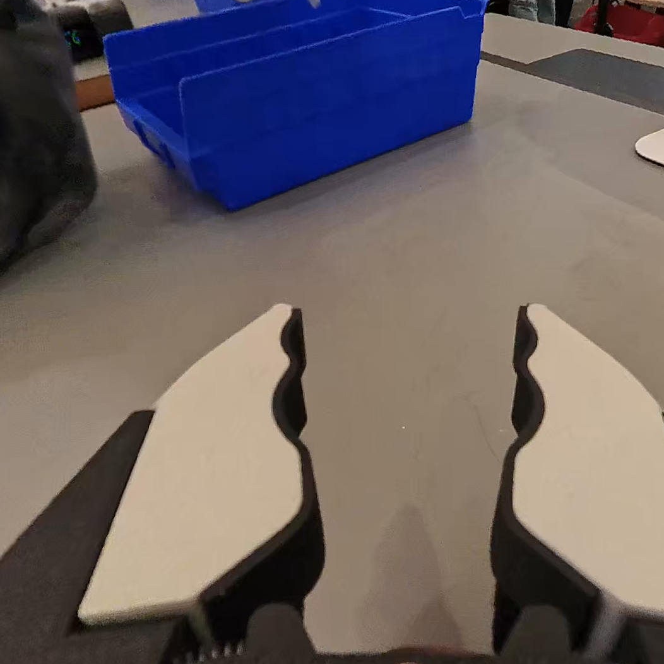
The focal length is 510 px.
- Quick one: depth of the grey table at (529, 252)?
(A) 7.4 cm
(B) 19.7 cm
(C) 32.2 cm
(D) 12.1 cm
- C
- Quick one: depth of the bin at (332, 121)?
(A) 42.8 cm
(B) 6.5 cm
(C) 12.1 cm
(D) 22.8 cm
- A
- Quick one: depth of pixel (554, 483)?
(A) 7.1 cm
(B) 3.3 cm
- A
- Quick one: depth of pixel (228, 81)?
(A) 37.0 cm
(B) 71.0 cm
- A
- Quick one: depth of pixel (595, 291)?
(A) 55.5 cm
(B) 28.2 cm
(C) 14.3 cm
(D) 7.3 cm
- B
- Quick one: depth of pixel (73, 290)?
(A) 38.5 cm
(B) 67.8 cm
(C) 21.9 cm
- A
